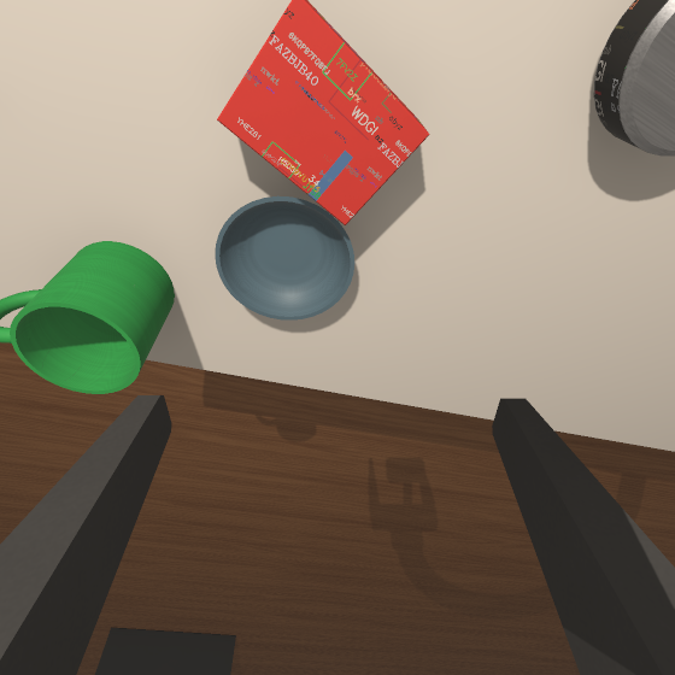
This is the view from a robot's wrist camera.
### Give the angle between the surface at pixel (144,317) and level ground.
90°

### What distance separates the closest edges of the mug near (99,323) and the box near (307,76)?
4.7 inches

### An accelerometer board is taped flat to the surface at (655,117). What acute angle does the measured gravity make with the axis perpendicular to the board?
0°

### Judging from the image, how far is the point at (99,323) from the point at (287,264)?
6.0 inches

